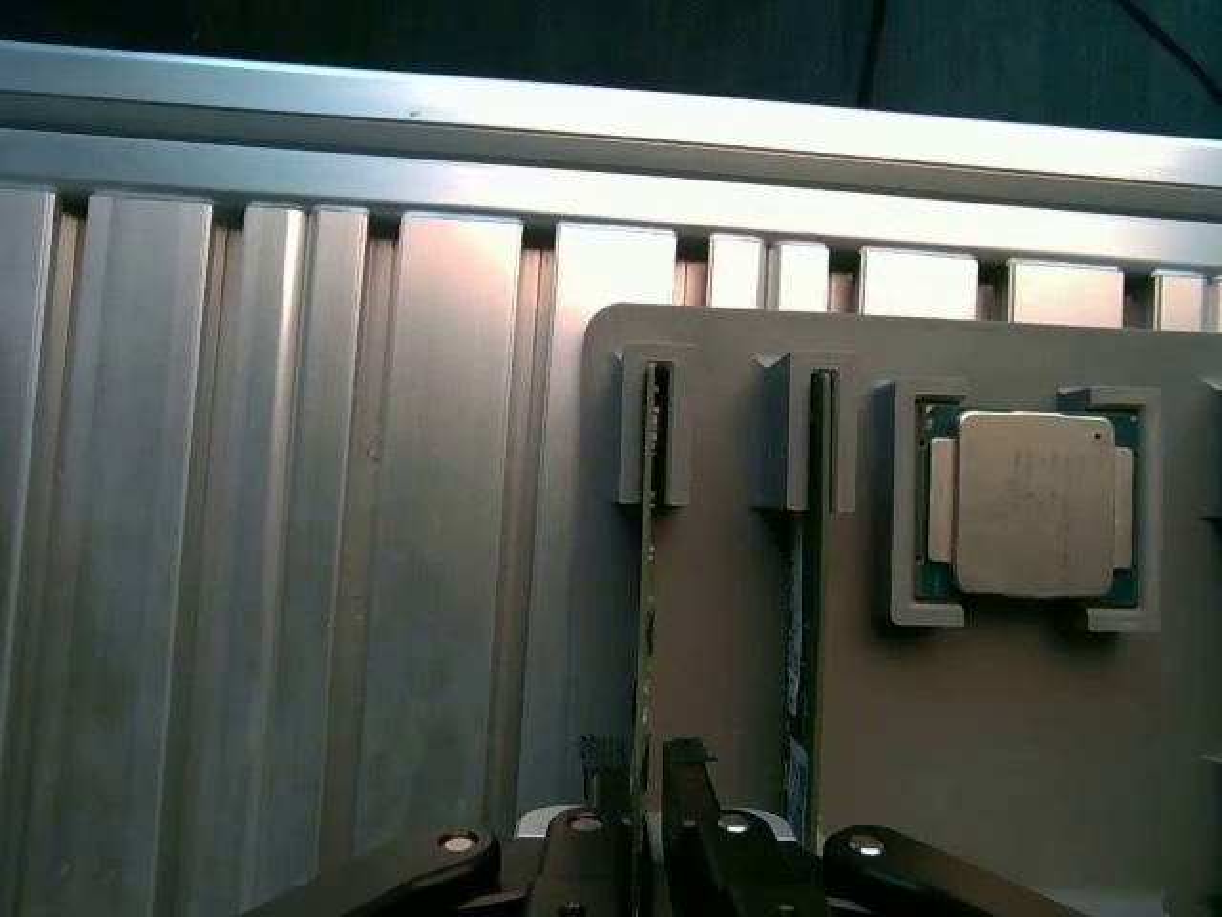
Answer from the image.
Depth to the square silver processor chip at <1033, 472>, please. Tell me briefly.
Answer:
From the lens, the square silver processor chip at <1033, 472> is about 173 millimetres away.
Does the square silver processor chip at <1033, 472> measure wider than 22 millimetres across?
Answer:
yes
